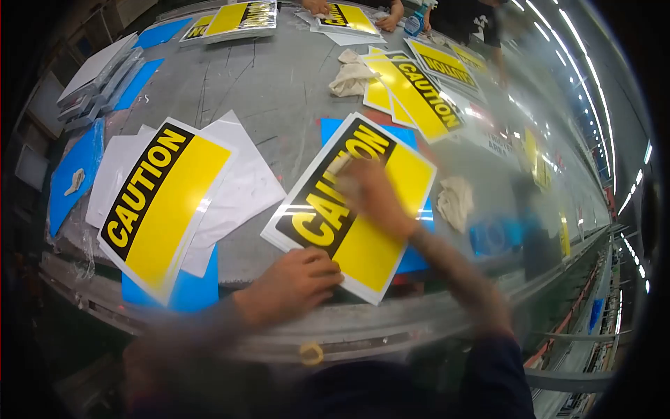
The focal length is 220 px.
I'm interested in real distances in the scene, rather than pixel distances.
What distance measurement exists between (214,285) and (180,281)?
0.233 feet

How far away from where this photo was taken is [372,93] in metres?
0.52

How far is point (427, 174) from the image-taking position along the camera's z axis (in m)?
0.48

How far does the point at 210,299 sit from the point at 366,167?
0.37 meters

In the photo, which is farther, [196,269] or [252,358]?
[196,269]

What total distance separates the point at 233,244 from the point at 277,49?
58.8 cm

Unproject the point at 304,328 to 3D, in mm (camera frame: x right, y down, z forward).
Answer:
(-41, 197, 323)

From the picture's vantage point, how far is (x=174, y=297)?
0.29 meters

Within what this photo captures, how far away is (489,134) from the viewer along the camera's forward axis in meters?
0.61

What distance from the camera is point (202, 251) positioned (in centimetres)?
33.6

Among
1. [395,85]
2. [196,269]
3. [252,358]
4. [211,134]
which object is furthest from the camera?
[395,85]

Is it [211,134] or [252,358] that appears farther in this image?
[211,134]

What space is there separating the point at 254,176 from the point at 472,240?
1.783 feet

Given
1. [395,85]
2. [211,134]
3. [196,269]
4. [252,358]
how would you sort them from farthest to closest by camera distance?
[395,85] → [211,134] → [196,269] → [252,358]

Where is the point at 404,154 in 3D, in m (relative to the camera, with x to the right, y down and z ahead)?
(0.181, -0.134, 0.475)

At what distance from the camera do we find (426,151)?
49.9 cm

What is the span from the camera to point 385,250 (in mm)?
396

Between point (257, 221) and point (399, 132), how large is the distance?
401mm

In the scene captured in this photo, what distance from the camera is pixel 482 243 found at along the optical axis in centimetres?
45.8

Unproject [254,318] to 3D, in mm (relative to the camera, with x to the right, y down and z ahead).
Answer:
(-109, 158, 273)

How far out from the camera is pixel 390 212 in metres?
0.36

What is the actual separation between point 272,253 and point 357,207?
0.578 ft
